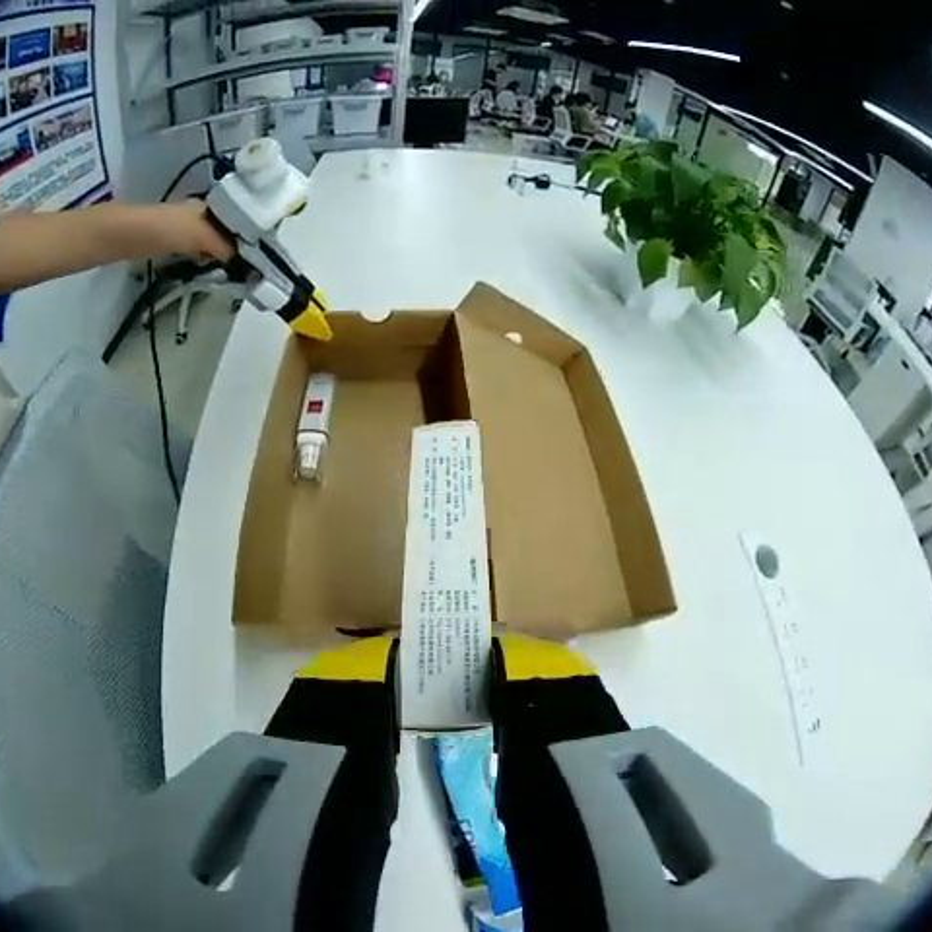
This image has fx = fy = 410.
How much is the width of the long white printed carton located at 445,564? Measure in mm.
Answer:
27
Find the distance between the potted green plant located at 688,204 and the camera. Measure in mm.
Answer:
400
What's the range from the camera to the red label located at 315,406? Measure in mm.
Answer:
372
How far apart, point to point, are the long white printed carton located at 445,564 and the potted green plant located at 688,204? Measure in mm.
Answer:
564
